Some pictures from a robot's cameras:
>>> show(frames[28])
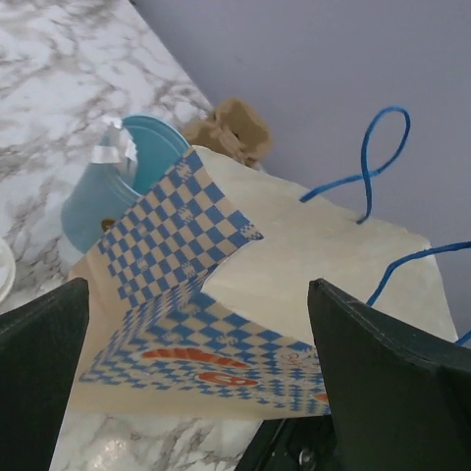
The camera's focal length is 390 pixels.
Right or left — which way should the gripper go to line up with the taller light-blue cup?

Left.

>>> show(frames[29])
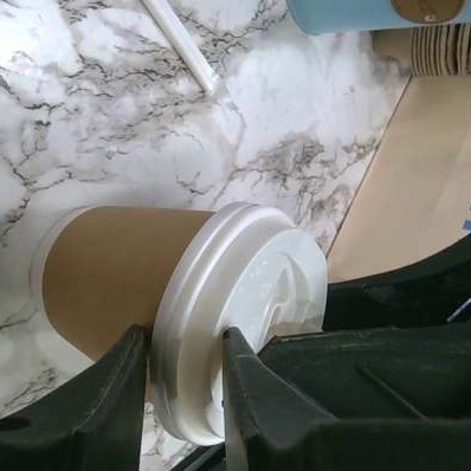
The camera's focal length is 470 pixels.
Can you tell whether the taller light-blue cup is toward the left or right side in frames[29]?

Right.

